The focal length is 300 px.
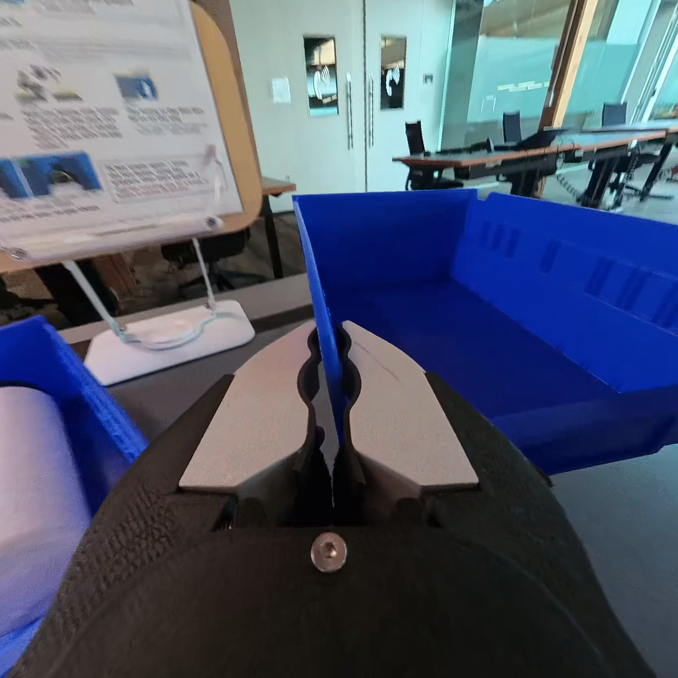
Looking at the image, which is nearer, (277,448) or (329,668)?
(329,668)

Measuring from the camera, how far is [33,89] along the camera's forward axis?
0.287 metres

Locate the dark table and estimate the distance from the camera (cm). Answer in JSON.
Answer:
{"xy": [612, 549], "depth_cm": 19.7}

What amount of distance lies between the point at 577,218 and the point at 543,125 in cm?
471.1

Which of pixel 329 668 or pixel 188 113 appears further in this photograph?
pixel 188 113

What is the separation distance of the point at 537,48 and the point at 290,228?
14.778ft

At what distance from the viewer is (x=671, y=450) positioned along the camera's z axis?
0.255m

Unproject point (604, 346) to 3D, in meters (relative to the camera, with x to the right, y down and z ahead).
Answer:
(0.188, 0.006, 0.217)

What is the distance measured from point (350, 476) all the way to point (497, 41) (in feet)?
20.494

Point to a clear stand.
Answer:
[91,105]

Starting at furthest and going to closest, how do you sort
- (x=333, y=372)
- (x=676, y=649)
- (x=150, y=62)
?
1. (x=150, y=62)
2. (x=676, y=649)
3. (x=333, y=372)

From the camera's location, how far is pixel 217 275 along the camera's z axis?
2.057 metres

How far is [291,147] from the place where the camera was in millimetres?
4201

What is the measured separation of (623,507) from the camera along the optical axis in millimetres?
219

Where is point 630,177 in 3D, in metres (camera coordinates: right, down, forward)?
(3.472, -1.913, 3.732)

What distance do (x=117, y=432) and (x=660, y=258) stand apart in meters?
0.375

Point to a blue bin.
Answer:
(91, 395)

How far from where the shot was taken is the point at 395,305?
1.074ft

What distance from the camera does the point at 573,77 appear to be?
341.2 cm

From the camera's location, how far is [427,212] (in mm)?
346
